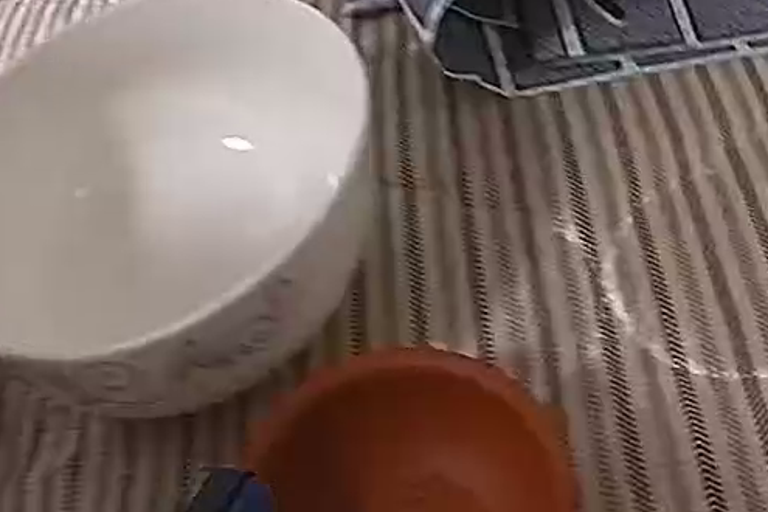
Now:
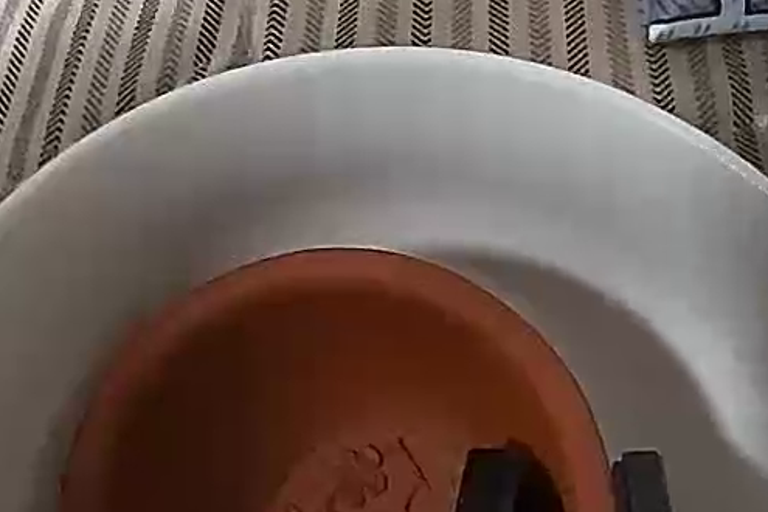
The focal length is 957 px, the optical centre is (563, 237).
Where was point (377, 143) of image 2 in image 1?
[162, 31]
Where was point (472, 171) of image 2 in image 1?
[200, 36]
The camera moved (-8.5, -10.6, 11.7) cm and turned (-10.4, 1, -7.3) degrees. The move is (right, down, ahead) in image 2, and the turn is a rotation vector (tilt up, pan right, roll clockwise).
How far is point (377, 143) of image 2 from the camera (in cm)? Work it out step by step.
In image 1: (162, 31)
Lens distortion: too large to triangulate
Estimated depth ≈ 11.7 cm
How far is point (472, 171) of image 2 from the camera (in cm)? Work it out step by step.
In image 1: (200, 36)
Lens distortion: too large to triangulate
Estimated depth ≈ 11.9 cm
